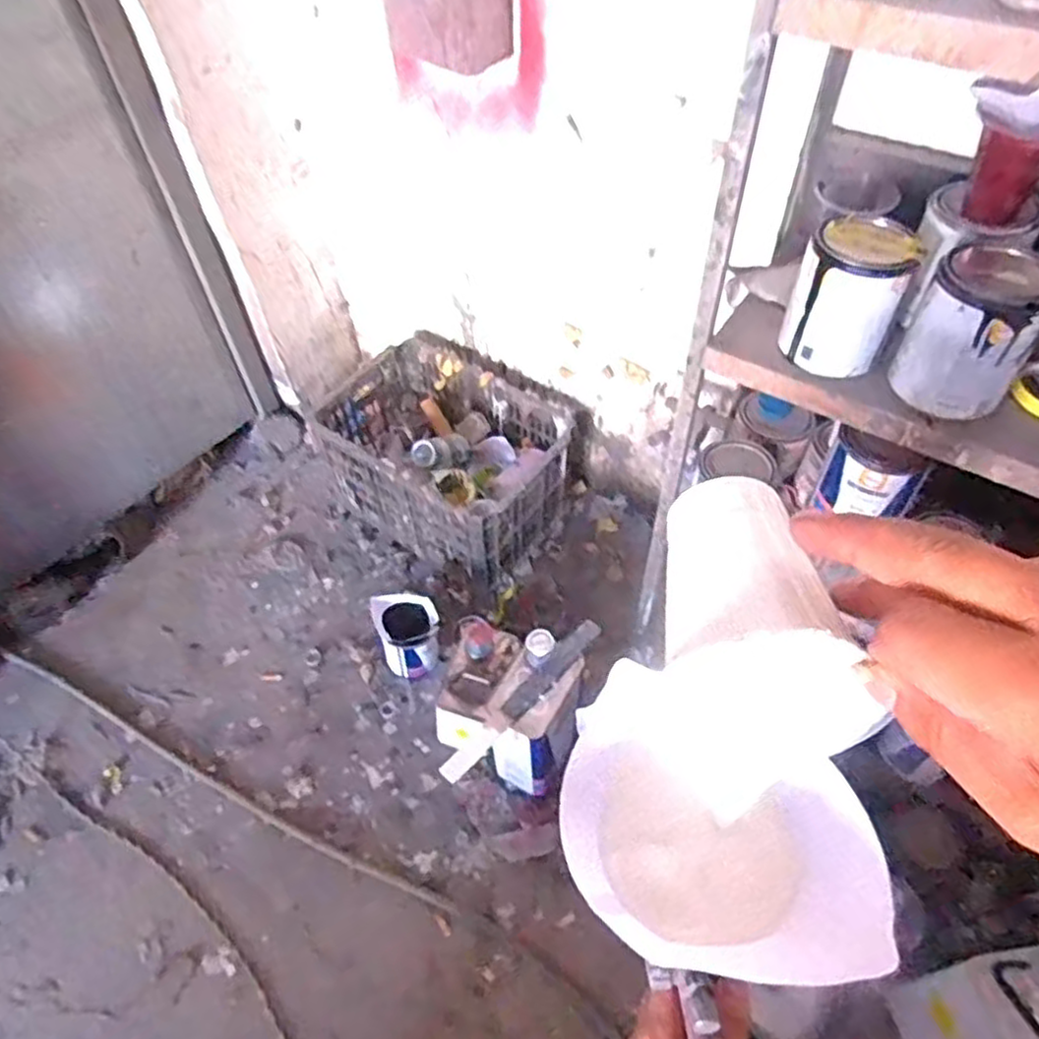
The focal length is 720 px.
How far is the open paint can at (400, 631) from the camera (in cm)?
141.7
